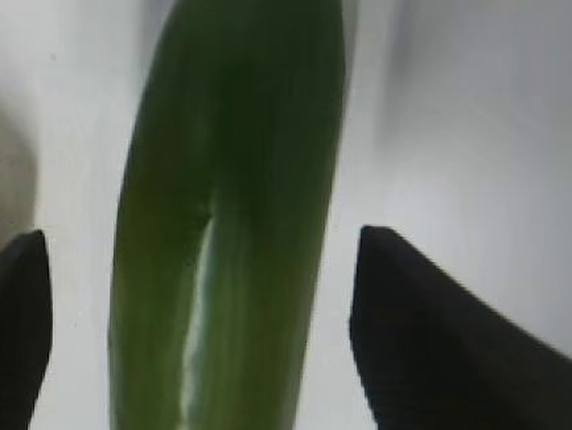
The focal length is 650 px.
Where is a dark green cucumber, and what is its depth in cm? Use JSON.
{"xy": [231, 160], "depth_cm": 12.3}
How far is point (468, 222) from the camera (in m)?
0.15
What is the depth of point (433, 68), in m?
0.15
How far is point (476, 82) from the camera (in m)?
0.14
